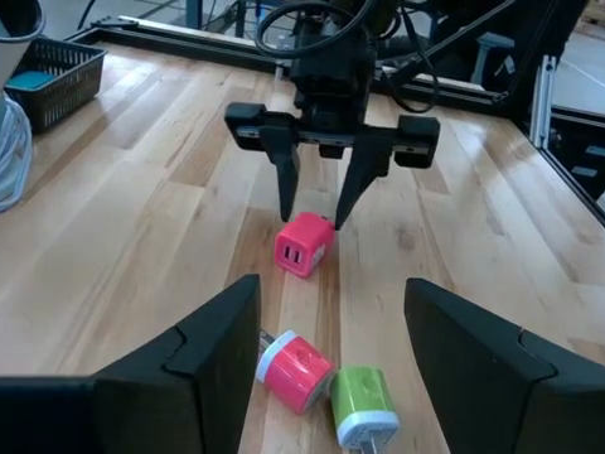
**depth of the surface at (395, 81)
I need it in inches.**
28.6 inches

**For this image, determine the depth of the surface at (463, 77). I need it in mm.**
824 millimetres

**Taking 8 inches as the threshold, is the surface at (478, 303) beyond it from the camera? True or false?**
true

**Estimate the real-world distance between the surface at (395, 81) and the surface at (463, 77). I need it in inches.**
7.6 inches

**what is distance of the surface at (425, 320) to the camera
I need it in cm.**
9.2 centimetres

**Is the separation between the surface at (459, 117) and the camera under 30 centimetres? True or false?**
false

